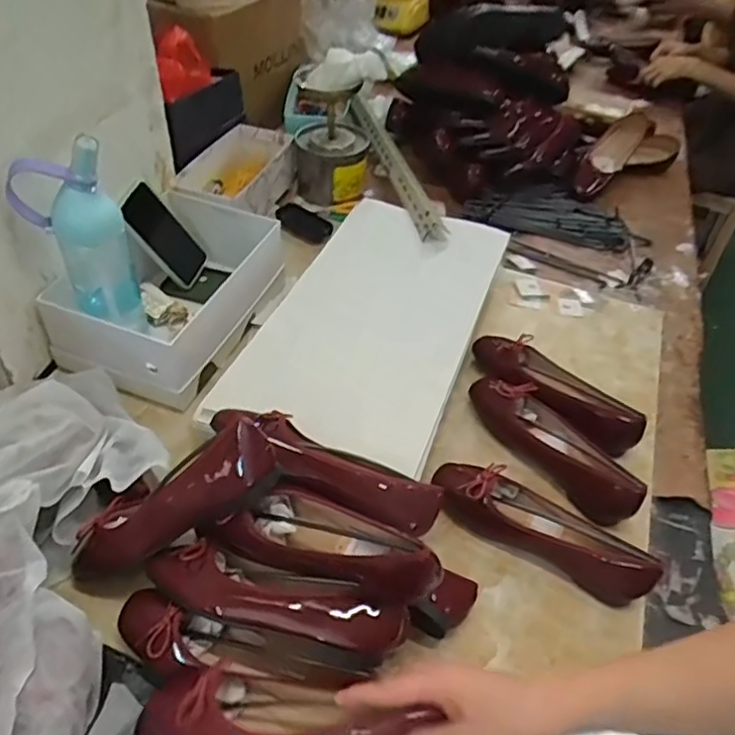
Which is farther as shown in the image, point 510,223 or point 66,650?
point 510,223

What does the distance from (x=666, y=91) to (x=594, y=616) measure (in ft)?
4.767

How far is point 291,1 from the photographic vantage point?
4.080 ft

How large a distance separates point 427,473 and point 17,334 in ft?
1.788

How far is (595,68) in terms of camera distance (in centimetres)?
148.9

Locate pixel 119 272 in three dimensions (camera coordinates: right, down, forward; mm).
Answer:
(-311, -119, 786)

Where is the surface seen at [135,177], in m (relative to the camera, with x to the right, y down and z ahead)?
(-0.331, -0.271, 0.895)

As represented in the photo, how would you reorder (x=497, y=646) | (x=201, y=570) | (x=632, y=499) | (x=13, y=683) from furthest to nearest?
(x=632, y=499)
(x=497, y=646)
(x=201, y=570)
(x=13, y=683)

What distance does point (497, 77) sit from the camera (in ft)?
3.839

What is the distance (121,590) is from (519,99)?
1083 mm

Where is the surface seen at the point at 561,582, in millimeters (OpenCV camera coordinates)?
(214, 239, 695)

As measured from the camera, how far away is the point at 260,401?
2.510 feet

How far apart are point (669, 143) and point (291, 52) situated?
844mm

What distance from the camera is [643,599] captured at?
2.243 feet

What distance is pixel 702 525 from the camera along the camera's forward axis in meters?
0.776

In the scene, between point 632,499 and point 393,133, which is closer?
point 632,499

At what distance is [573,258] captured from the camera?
1.131m

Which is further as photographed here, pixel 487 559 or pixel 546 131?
pixel 546 131

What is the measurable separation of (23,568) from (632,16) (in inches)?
70.69

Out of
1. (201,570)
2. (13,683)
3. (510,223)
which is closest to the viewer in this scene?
(13,683)

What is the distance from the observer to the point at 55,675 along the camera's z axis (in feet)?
1.683

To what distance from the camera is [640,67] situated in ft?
5.013

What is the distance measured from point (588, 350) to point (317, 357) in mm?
452
